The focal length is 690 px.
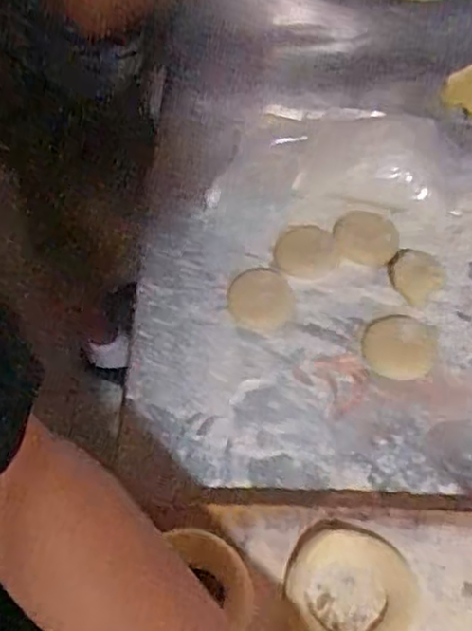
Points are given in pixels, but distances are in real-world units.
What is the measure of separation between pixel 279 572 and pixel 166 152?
0.370m

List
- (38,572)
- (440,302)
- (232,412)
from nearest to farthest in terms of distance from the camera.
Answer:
(38,572)
(232,412)
(440,302)

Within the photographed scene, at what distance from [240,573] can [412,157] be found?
1.316 ft

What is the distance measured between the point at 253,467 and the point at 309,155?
0.917 ft

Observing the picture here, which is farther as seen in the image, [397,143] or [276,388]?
[397,143]

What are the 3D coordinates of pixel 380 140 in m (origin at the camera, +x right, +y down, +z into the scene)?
(0.133, -0.161, 0.629)

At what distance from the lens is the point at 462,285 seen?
1.933 ft

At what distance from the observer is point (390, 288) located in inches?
23.09

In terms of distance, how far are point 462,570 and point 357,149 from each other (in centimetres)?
37.1

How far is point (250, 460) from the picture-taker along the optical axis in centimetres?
50.6

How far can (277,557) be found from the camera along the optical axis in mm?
439

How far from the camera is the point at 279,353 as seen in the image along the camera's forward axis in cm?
55.9

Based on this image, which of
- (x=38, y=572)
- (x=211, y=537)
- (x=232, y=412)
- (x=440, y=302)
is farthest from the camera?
(x=440, y=302)

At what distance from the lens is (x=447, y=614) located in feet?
1.377

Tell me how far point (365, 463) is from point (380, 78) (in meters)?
0.438

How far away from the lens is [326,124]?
62.9 centimetres

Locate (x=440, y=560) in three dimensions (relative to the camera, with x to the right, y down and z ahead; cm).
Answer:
(13.0, 15.5, 43.6)

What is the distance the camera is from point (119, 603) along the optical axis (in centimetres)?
33.3

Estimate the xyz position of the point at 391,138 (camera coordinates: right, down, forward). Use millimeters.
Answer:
(144, -163, 627)

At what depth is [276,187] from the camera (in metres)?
0.632

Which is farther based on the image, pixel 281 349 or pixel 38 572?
pixel 281 349

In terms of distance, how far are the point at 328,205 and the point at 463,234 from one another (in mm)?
127

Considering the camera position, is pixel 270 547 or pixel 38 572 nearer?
pixel 38 572
